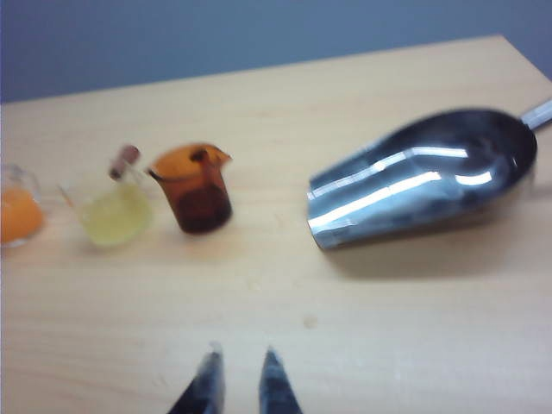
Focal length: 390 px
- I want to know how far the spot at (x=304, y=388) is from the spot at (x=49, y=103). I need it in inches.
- 29.3 in
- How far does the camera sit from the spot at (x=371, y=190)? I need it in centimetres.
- 30.2 cm
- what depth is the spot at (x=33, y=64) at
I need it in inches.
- 28.8 in
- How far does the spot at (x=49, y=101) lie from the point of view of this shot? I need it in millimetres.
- 750 mm
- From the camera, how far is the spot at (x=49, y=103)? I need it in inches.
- 28.9 in
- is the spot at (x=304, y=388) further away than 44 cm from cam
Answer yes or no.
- no
